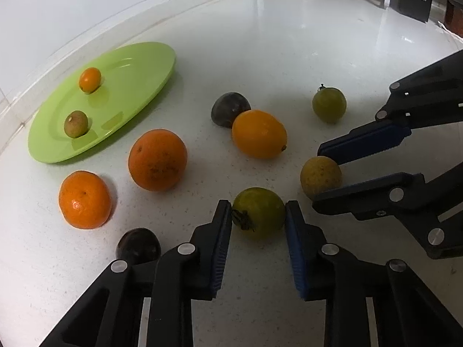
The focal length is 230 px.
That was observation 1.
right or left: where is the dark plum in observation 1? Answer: left
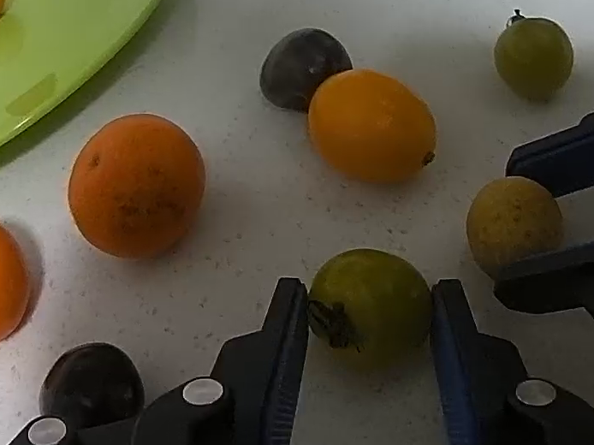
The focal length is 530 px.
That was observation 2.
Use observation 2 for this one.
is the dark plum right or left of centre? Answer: left
